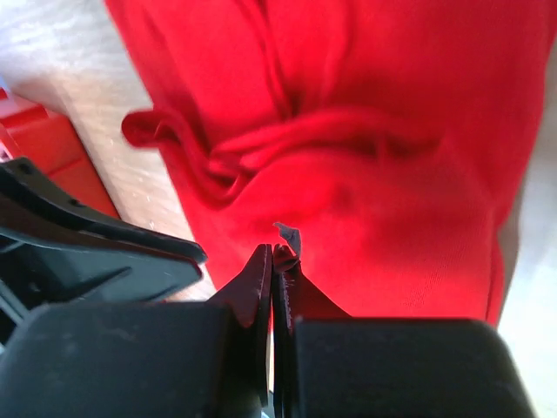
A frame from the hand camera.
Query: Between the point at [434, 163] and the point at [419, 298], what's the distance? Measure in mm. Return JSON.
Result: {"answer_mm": 72}
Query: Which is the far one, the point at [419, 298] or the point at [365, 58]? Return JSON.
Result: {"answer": "point at [419, 298]"}
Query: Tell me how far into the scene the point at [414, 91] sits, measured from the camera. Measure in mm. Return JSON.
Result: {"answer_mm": 120}
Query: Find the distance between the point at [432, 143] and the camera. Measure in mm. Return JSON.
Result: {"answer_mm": 124}
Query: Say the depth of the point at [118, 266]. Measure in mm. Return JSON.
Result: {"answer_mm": 175}
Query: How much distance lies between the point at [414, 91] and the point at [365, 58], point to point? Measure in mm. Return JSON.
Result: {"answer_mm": 21}
